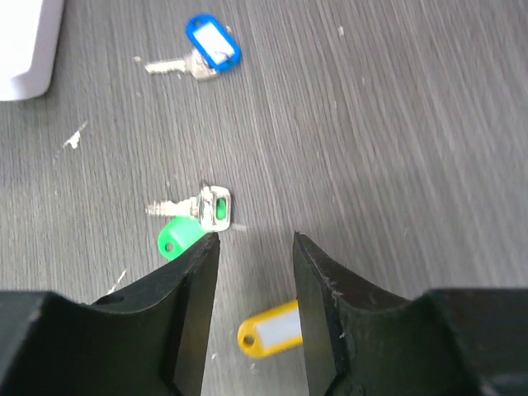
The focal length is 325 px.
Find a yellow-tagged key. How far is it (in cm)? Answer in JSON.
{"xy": [268, 330], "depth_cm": 17.5}
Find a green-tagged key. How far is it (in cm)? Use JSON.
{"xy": [192, 221], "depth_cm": 19.3}
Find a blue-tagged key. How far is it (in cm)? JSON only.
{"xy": [207, 50], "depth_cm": 20.7}
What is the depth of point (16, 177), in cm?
21.9
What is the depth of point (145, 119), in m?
0.211
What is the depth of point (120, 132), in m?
0.212
